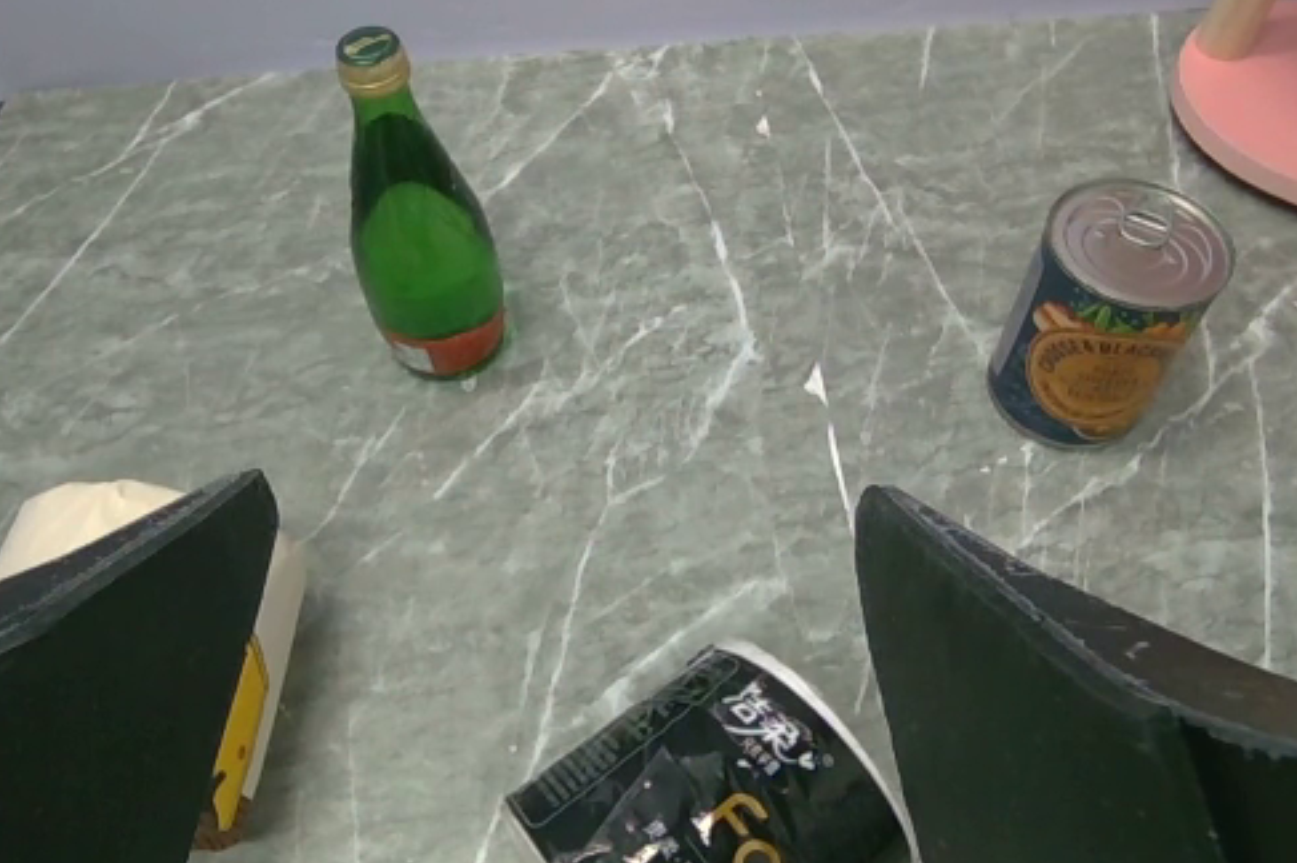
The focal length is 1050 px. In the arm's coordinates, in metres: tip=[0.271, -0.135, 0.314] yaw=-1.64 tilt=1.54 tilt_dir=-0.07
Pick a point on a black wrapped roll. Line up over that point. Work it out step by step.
Black wrapped roll: pixel (717, 835)
Spot straight below the gripper: (591, 858)
Offset right in the picture ~ 0.039 m
Offset up in the picture ~ 0.007 m
Picture right, in the arm's axes = (cos(yaw), sin(yaw)) = (cos(-1.64), sin(-1.64)) = (-0.069, -0.998)
Picture up, in the arm's axes = (-sin(yaw), cos(yaw)) = (0.998, -0.069)
Move = offset right * picture right + offset up * picture up = 0.039 * (-0.069, -0.998) + 0.007 * (0.998, -0.069) = (0.004, -0.039) m
New position = tip + move = (0.271, -0.135) + (0.004, -0.039) = (0.275, -0.174) m
Distance to move = sqrt(0.004**2 + (-0.039)**2) = 0.039 m
Already lined up (within 0.02 m)? 0.039 >= 0.02, so no
